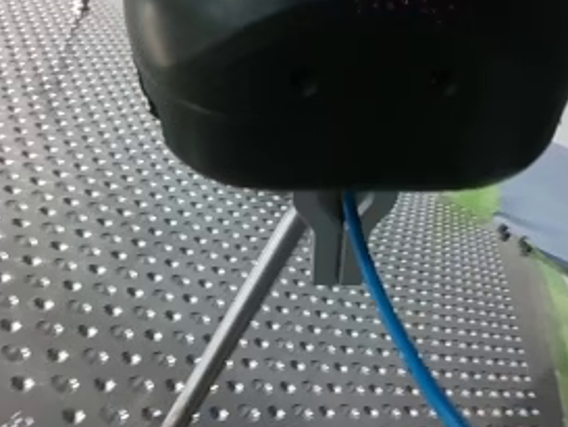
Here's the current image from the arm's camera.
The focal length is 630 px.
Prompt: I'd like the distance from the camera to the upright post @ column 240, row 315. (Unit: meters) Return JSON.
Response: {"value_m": 0.190}

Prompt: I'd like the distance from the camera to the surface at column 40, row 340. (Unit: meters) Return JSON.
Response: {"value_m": 0.228}

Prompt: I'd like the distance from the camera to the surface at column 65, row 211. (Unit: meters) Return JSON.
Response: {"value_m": 0.314}

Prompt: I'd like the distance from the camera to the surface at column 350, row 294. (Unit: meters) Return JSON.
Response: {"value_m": 0.393}

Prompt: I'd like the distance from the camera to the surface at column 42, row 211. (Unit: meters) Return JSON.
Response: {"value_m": 0.308}

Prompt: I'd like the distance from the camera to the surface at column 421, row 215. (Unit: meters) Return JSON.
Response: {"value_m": 0.649}

